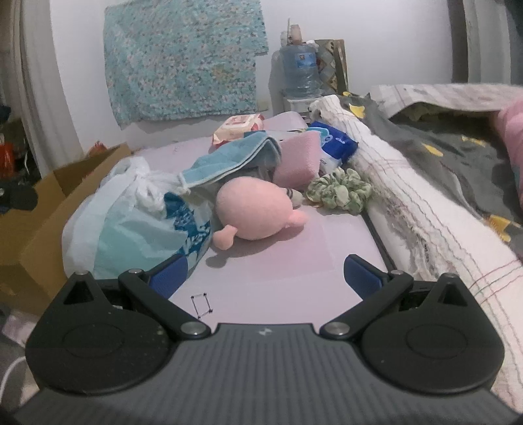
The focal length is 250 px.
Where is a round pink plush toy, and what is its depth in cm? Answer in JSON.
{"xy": [253, 208], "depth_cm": 28.7}
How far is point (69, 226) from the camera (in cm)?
21.9
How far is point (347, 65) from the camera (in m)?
1.618
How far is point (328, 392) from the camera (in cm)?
3.5
